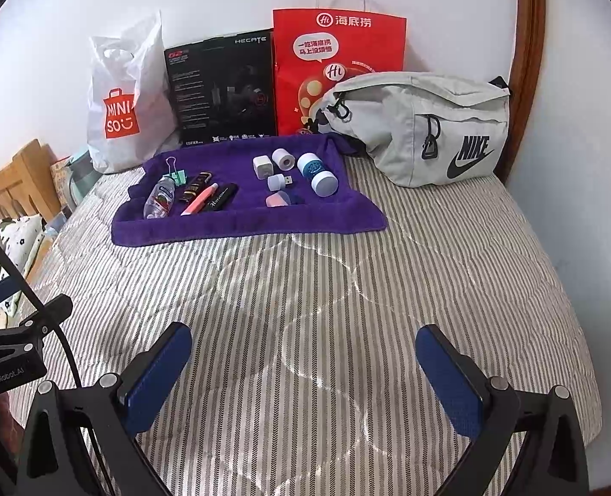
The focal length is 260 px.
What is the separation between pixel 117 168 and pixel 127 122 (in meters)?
0.127

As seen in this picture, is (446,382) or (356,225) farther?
(356,225)

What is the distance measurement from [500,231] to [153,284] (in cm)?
49.8

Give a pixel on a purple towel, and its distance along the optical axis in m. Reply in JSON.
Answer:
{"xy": [239, 226], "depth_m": 0.317}

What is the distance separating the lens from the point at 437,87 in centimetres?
30.4

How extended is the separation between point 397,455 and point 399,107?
1.308 feet

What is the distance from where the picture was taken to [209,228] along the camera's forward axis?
1.029 ft

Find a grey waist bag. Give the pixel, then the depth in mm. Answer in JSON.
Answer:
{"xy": [422, 125], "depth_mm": 318}

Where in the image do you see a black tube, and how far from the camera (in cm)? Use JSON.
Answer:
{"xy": [222, 198], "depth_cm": 35.8}

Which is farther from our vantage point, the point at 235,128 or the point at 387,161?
the point at 235,128

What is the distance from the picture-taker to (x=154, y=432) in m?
0.165

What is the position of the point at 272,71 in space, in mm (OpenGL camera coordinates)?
(-59, 314, -390)

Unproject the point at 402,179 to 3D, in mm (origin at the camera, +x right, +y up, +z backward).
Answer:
(153, 108, -384)

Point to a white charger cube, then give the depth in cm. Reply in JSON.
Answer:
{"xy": [262, 167], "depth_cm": 39.0}

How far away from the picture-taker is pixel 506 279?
271 millimetres

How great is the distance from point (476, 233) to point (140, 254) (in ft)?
1.568

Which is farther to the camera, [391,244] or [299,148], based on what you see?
[299,148]

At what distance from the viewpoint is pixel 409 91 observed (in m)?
0.295

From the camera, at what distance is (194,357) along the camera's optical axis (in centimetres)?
22.0

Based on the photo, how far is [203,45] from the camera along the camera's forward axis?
1.123 ft

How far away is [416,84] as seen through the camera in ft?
0.939

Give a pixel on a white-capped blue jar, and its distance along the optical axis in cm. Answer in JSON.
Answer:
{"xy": [317, 175], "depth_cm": 35.2}

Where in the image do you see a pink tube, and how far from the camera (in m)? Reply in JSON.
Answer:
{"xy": [200, 200], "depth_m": 0.357}
